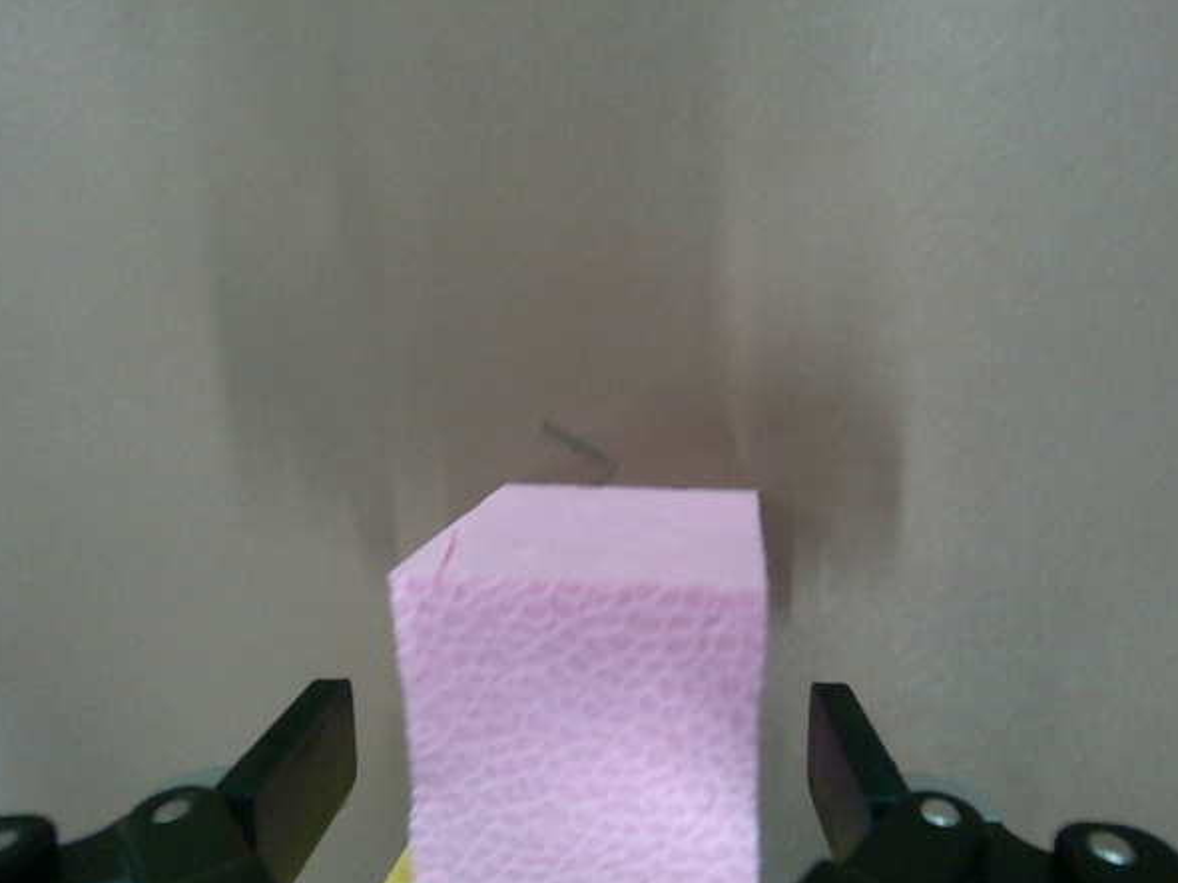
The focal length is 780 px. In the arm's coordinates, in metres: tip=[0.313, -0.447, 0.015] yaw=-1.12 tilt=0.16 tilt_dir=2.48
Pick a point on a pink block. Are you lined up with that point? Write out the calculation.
Pink block: pixel (581, 624)
Where the gripper would land: (581, 727)
Offset right in the picture ~ 0.009 m
Offset up in the picture ~ 0.040 m
Picture right, in the arm's axes = (cos(yaw), sin(yaw)) = (cos(-1.12), sin(-1.12)) = (0.436, -0.900)
Picture up, in the arm's axes = (-sin(yaw), cos(yaw)) = (0.900, 0.436)
Move = offset right * picture right + offset up * picture up = 0.009 * (0.436, -0.900) + 0.040 * (0.900, 0.436) = (0.040, 0.009) m
New position = tip + move = (0.313, -0.447) + (0.040, 0.009) = (0.353, -0.438) m
Distance to move = sqrt(0.040**2 + 0.009**2) = 0.041 m
Lined up (within 0.02 m)? 0.041 >= 0.02, so no
